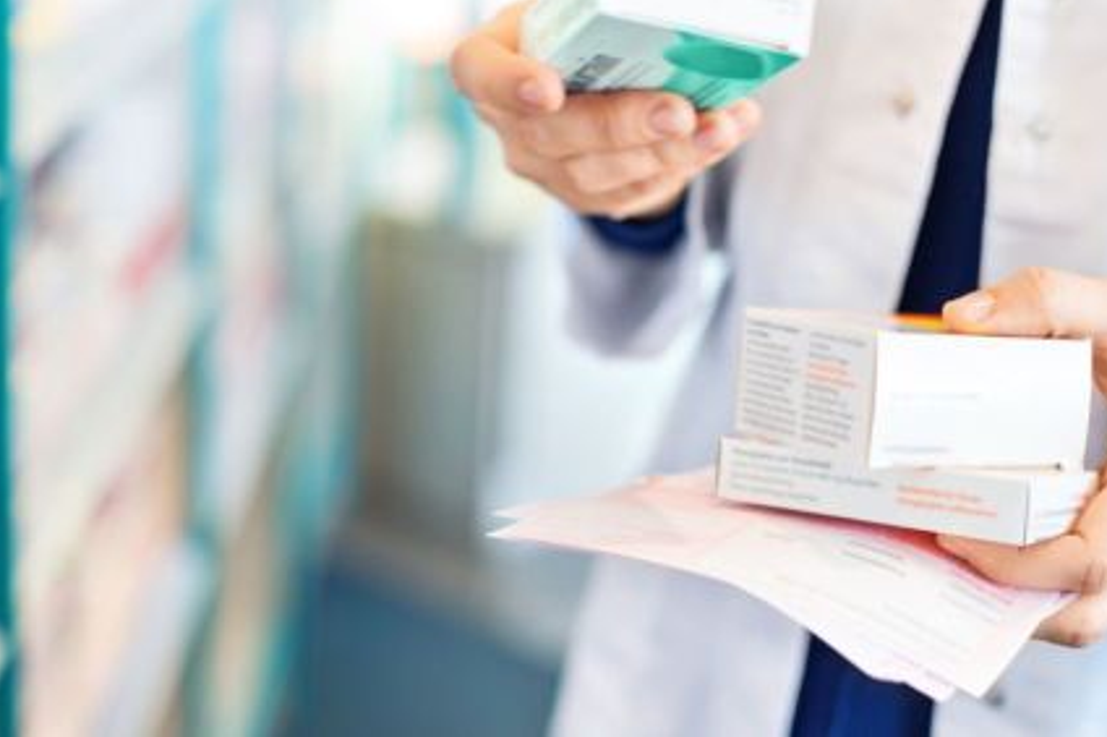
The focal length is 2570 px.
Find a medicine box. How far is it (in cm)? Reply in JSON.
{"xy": [907, 492], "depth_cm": 74.1}
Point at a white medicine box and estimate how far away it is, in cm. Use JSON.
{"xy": [909, 393], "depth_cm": 72.9}
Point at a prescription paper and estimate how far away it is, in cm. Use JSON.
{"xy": [815, 576], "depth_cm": 73.4}
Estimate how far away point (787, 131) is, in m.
0.889
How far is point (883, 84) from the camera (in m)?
0.852
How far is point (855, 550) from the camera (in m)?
0.751
